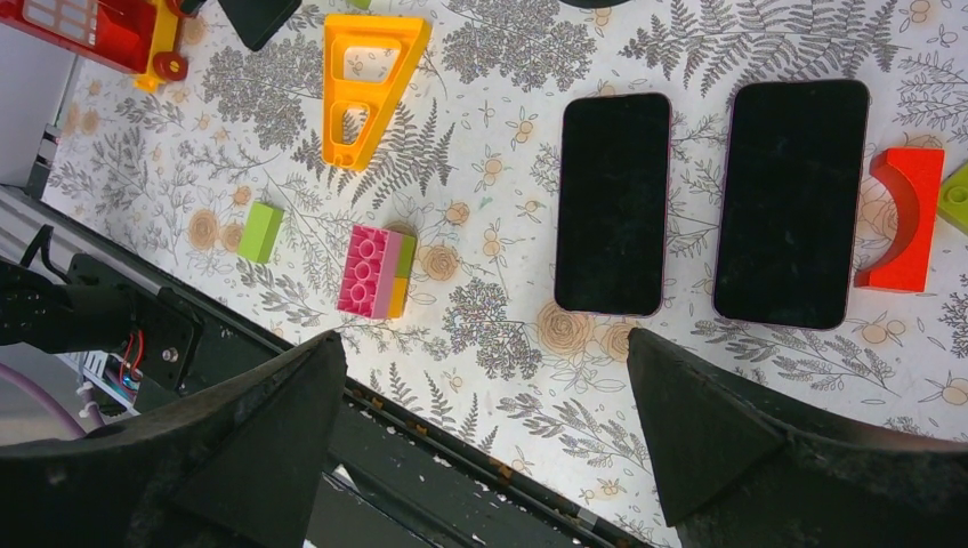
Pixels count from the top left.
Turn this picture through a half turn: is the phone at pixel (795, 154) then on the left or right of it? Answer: left
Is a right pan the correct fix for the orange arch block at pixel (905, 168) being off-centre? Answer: yes
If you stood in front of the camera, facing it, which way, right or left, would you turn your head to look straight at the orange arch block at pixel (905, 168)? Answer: left
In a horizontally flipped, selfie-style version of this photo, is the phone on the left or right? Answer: left
